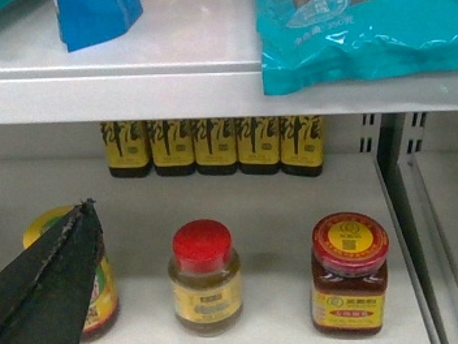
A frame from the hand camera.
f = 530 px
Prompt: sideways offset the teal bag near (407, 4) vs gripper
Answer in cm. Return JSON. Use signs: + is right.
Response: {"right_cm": 8.2}

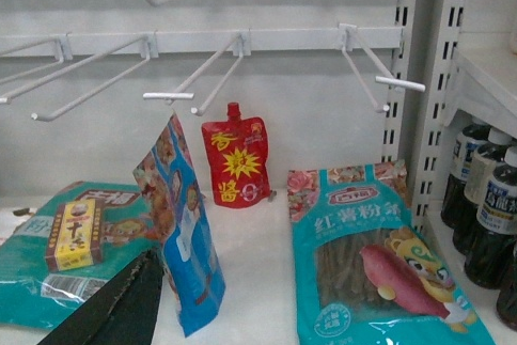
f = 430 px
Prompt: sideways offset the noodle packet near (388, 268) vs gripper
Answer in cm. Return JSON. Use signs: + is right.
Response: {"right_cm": 10.3}

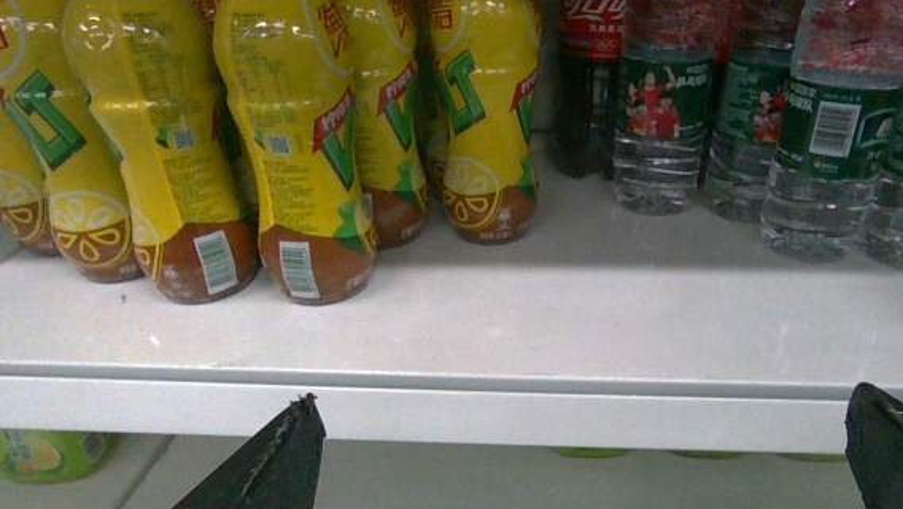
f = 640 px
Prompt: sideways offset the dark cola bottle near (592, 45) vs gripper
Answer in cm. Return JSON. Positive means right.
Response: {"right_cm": 4.8}

